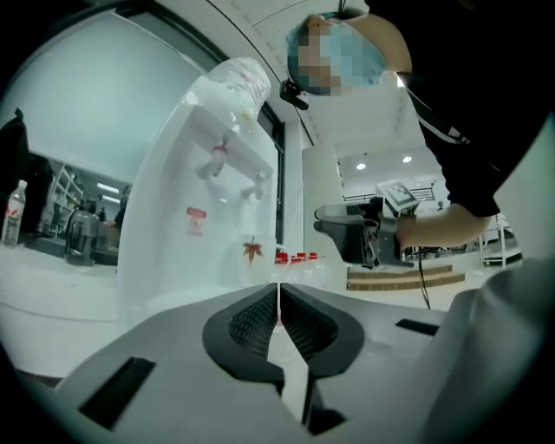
the spot at pixel <338, 143> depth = 3042mm
closer: the spot at pixel <197, 157> or the spot at pixel <296, 120> = the spot at pixel <197, 157>
nearer the camera, the spot at pixel <216, 246> or the spot at pixel <393, 242> = the spot at pixel <393, 242>
the spot at pixel <393, 242> distance from the spot at pixel <338, 143> = 3858mm
the spot at pixel <392, 159> to the spot at pixel <263, 133> depth separation = 3225mm
